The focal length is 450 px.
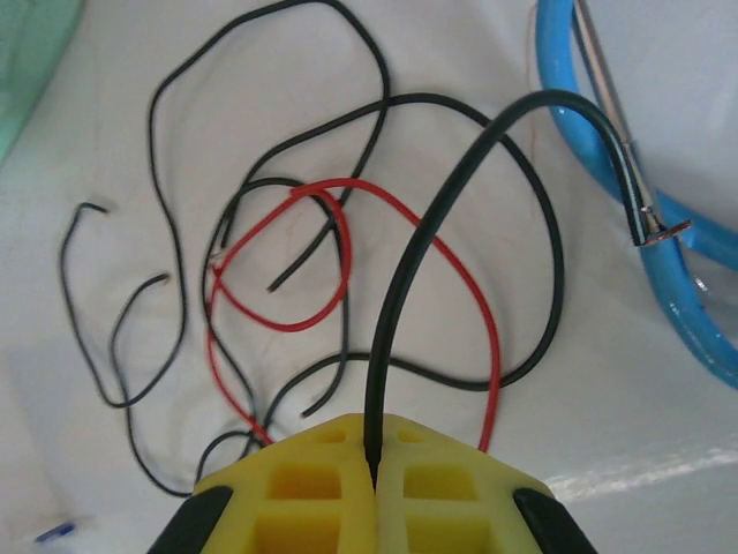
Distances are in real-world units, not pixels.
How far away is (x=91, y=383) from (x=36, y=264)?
4.16 inches

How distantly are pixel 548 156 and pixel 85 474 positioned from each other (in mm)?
389

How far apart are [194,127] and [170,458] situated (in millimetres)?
195

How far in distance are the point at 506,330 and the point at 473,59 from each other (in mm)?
89

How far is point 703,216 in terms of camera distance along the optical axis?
4.56 inches

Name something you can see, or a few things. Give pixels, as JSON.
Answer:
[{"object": "black cable", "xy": [427, 218]}]

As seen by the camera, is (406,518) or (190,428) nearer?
(406,518)

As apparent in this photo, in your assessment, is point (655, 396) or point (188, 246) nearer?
point (655, 396)

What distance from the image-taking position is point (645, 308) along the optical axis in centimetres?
12.8

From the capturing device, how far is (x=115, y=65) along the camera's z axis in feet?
0.83

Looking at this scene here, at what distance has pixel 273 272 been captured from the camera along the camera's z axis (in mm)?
207

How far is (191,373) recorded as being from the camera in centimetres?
25.1

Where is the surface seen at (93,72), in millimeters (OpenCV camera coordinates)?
(-162, -122, 267)

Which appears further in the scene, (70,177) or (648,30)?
(70,177)

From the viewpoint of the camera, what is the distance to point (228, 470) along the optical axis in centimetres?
7.0

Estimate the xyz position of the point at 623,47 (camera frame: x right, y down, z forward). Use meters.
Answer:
(0.070, -0.062, 0.122)

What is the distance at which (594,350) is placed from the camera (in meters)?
0.14

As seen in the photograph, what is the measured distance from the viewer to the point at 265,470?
0.227ft
